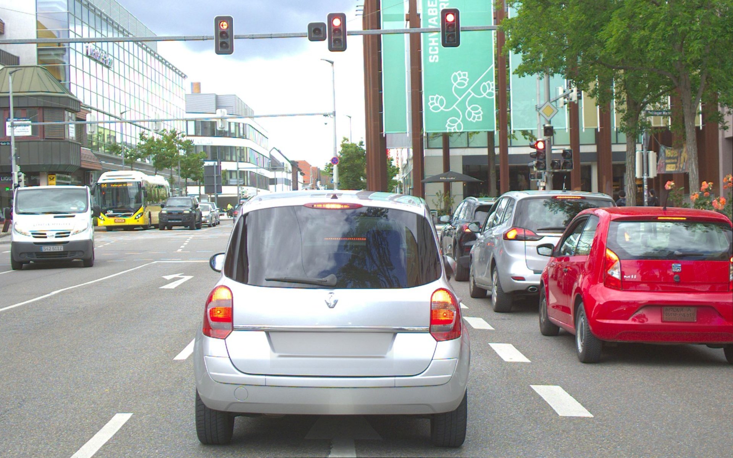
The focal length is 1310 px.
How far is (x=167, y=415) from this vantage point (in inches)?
357

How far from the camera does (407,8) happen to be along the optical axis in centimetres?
6552

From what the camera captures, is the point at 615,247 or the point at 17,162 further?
the point at 17,162

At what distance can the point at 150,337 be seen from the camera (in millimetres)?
14220

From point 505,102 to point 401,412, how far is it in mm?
58989

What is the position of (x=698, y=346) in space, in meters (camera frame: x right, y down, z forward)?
(3.01, 1.09, 11.75)

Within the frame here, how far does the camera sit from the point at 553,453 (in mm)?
7902

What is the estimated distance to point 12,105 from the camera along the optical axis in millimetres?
72912

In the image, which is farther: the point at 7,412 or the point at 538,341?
the point at 538,341

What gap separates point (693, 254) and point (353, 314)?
6505mm

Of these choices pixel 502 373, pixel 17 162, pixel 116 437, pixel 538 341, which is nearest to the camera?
pixel 116 437

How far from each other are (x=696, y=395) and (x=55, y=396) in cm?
499

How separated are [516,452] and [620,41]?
16943 mm

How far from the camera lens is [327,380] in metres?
7.46

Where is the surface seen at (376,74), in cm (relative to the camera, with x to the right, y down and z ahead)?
(76, -905, 7944)

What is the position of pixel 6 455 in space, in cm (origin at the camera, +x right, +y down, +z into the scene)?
(-212, 135, 773)

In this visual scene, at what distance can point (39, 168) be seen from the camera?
2879 inches

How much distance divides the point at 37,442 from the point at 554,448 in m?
3.20

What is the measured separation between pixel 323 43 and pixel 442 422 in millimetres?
28091

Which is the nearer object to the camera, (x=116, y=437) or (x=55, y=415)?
(x=116, y=437)

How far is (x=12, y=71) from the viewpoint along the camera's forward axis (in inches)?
2926

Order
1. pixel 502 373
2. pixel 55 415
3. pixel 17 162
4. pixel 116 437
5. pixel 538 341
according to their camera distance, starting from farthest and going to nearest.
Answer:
pixel 17 162
pixel 538 341
pixel 502 373
pixel 55 415
pixel 116 437

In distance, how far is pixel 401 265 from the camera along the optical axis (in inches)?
300
